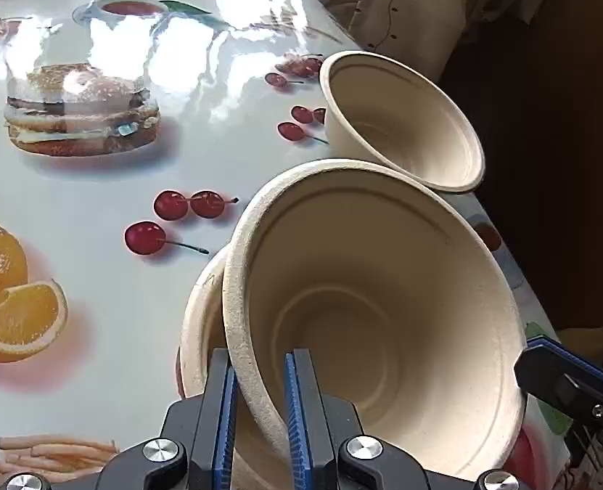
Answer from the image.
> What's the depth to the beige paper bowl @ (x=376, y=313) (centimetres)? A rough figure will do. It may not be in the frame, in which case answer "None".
20 cm
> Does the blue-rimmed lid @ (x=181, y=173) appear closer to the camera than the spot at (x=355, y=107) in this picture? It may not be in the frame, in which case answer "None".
None
